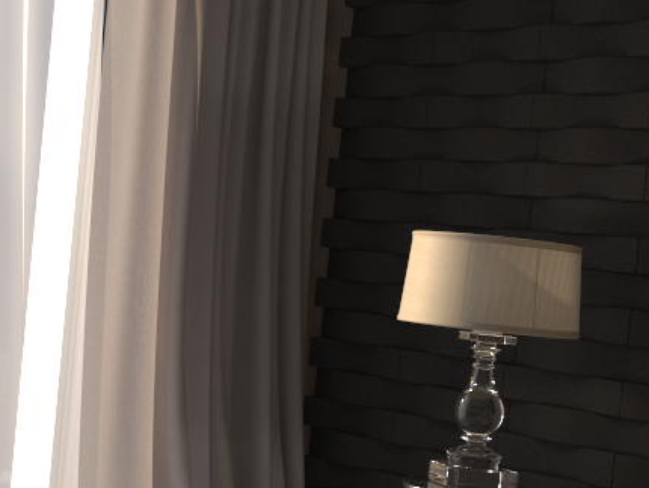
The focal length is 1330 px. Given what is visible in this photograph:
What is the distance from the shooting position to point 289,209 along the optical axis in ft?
14.5

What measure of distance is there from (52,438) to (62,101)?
93cm

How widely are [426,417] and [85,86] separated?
1425 mm

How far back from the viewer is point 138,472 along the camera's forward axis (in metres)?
3.83

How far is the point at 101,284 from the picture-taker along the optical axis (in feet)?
12.4

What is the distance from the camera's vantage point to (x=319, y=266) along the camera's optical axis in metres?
4.56

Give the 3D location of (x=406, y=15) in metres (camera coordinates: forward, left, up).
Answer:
(4.28, -0.26, 0.72)

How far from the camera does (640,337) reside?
3.60 metres

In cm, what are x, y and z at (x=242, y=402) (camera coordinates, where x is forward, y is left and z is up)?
(423, 26, -51)

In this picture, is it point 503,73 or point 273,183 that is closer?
point 503,73

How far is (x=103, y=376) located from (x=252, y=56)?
3.72 feet

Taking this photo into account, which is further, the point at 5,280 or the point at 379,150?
the point at 379,150

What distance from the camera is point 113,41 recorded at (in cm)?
376

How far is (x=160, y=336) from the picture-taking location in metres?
3.94

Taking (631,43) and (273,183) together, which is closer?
(631,43)

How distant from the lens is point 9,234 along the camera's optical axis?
3.50m

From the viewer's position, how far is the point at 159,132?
3.87 meters

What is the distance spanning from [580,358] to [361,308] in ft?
2.86

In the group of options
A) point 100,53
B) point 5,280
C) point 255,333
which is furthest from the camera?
point 255,333

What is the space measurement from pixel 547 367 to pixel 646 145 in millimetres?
683

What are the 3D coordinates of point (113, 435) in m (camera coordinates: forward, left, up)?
(3.84, 0.61, -0.56)

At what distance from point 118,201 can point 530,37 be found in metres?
1.29

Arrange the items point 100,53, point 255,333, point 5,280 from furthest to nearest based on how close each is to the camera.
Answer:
point 255,333 → point 100,53 → point 5,280
